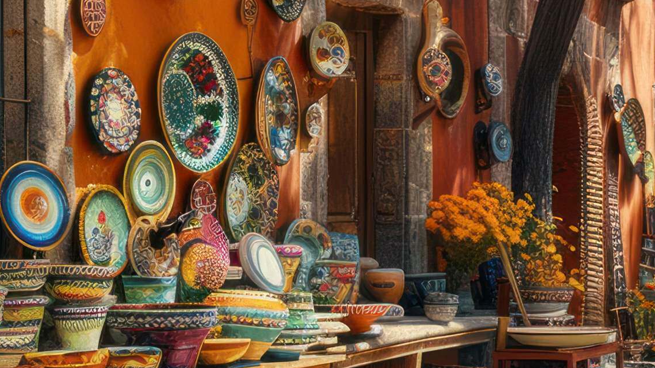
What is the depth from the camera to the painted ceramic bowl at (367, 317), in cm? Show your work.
Opposite edges: (331, 307), (396, 305)
Actual size across the line of sight ≈ 30.5 cm
Size in the image = √((396 − 331)² + (307 − 305)²) = 65 px
Focal length ≈ 1320 px
Distance = focal length × actual size / size in the image = 1320 × 30.5 / 65 = 619.4 cm
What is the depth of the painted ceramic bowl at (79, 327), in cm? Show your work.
Opposite edges: (50, 311), (108, 311)
Actual size across the line of sight ≈ 19.3 cm
Size in the image = 108 − 50 = 58 px
Distance = focal length × actual size / size in the image = 1320 × 19.3 / 58 = 439.2 cm
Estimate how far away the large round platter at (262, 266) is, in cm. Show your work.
Opposite edges: (250, 232), (277, 293)
Actual size across the line of sight ≈ 29.5 cm
Size in the image = √((277 − 250)² + (293 − 232)²) = 67 px
Distance = focal length × actual size / size in the image = 1320 × 29.5 / 67 = 581.2 cm
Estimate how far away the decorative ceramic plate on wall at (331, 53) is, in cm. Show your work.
Opposite edges: (328, 20), (328, 79)
Actual size across the line of sight ≈ 30.9 cm
Size in the image = 79 − 20 = 59 px
Distance = focal length × actual size / size in the image = 1320 × 30.9 / 59 = 691.3 cm
